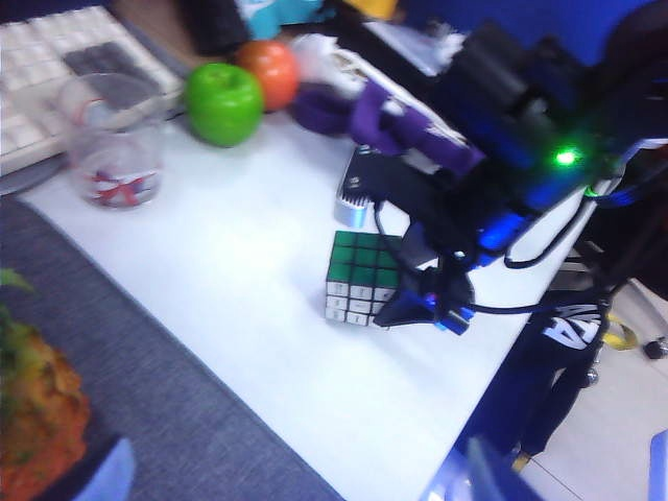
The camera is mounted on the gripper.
(1) How broad is the green apple in centimetres? No need to be exact. Answer in a sentence.
Solution: The physical width of the green apple comes out to 8 centimeters.
(2) Find the distance between the orange fruit and the camera. (in centimetres) No need to be exact. Answer in a sentence.
Solution: From the look of it, the orange fruit is 52 centimeters from the camera.
(3) I'd like the distance from the camera to the green apple. (in centimetres) No need to be exact. Answer in a sentence.
Solution: From the viewpoint of this photo, the green apple is 46 centimeters away.
